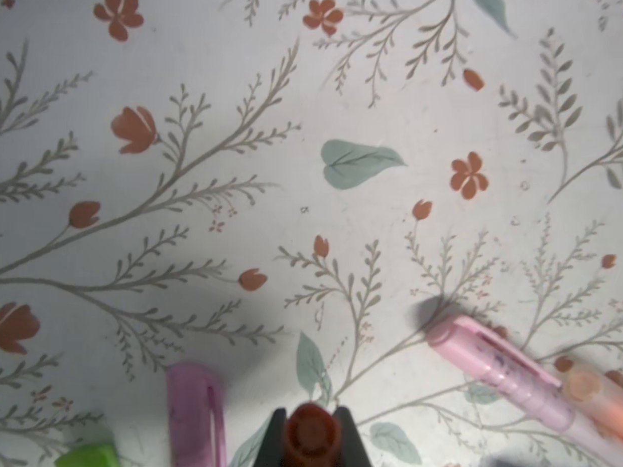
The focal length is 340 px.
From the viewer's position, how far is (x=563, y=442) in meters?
0.135

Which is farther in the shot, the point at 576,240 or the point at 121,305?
the point at 576,240

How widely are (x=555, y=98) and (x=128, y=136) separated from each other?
169mm

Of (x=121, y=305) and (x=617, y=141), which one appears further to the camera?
(x=617, y=141)

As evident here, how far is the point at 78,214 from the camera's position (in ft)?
0.383

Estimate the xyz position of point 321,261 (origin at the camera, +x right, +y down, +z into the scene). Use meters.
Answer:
(0.004, 0.010, 0.126)

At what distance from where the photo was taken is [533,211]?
138mm

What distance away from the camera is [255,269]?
4.86 inches

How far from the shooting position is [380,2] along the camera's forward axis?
0.133 metres

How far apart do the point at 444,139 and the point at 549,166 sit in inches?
1.82

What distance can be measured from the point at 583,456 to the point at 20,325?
0.708 ft

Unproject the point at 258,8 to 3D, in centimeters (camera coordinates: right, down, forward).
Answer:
(-2.0, -7.9, 12.7)

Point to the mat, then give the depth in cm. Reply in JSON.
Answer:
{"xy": [348, 62], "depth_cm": 13.1}

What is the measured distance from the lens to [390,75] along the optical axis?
13.3 cm

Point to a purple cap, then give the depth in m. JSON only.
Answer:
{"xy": [196, 449], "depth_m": 0.109}

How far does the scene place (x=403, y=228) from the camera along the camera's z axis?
0.131 m

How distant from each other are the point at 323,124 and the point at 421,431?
11.5 cm

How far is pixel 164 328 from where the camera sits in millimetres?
119

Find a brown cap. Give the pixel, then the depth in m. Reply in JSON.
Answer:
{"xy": [311, 441], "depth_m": 0.075}
